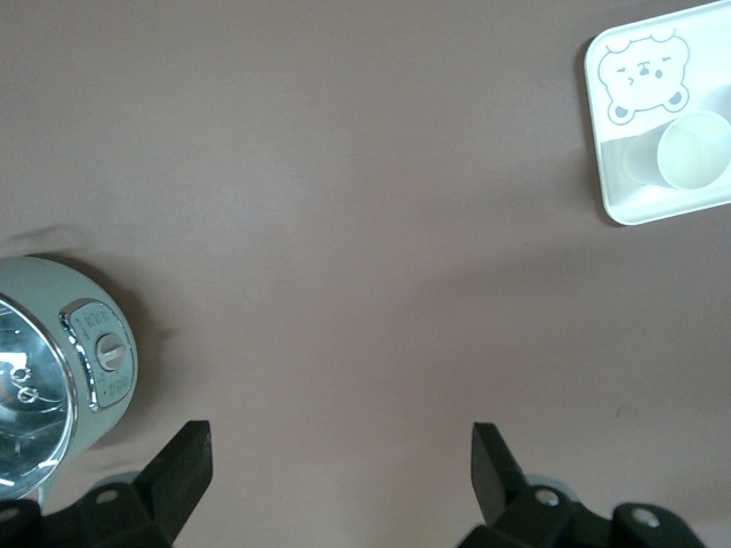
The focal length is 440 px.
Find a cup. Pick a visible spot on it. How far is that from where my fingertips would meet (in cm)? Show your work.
Where the fingertips would meet: pixel (341, 446), depth ~ 16.4 cm
Cup: pixel (683, 154), depth ~ 44.2 cm
Forward = object depth - fingertip depth = 44.2 - 16.4 = 27.8 cm
Right of the fingertips ~ 32.7 cm
Down from the fingertips ~ -18.8 cm
Distance = sqrt(forward**2 + right**2 + down**2) = sqrt(27.8**2 + 32.7**2 + (-18.8)**2) = 46.9 cm
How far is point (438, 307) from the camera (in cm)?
55.2
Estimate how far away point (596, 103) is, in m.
0.505
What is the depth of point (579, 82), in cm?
50.5
